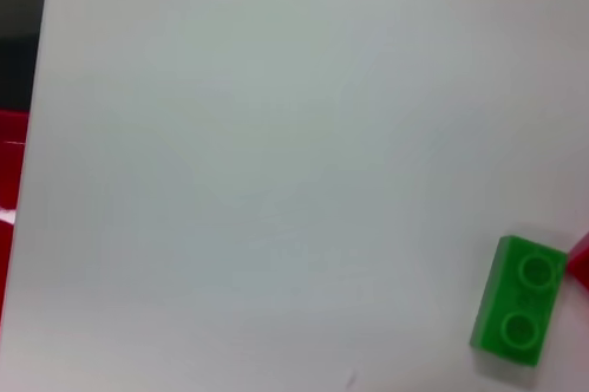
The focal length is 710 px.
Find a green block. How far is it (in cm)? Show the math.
Pixel: (524, 279)
Opposite edges: (502, 357), (535, 244)
Size in pixels = √((535 - 502)² + (357 - 244)²) = 118 px
True size ≈ 3.1 cm
Distance from the camera = focal length × true size / size in pixels = 710 × 3.1 / 118 = 18.7 cm
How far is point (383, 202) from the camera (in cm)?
20.3
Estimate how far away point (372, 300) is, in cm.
19.8
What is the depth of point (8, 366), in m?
0.20
